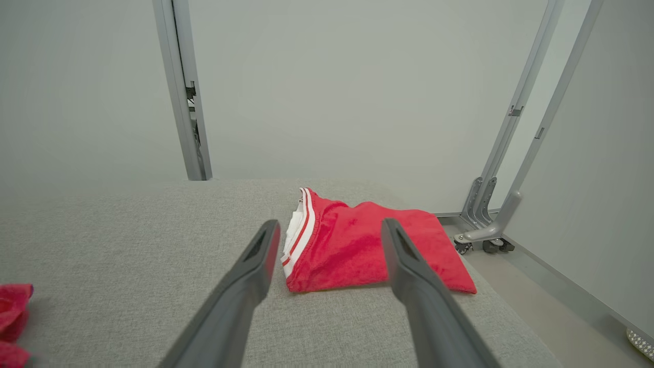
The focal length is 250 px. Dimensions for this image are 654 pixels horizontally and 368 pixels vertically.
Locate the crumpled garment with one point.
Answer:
(10, 306)

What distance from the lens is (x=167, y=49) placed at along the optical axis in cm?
46.6

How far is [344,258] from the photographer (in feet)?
0.819

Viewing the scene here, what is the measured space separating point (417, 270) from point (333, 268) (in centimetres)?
17.4

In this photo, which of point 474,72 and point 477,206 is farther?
point 477,206

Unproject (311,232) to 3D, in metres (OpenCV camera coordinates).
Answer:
(-0.015, 0.050, 0.252)

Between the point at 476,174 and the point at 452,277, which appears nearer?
the point at 452,277

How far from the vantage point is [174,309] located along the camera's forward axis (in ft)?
0.668

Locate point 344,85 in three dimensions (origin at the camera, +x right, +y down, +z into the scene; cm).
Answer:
(4.1, -23.7, 60.7)

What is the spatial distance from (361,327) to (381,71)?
58.0 cm

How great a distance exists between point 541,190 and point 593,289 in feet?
0.912

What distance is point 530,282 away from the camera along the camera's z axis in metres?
0.746

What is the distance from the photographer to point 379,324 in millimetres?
201

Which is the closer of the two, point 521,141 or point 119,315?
point 119,315

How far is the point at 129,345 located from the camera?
17.7 cm

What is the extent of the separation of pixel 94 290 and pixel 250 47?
1.579 feet

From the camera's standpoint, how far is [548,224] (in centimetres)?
69.8

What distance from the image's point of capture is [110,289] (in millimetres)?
215
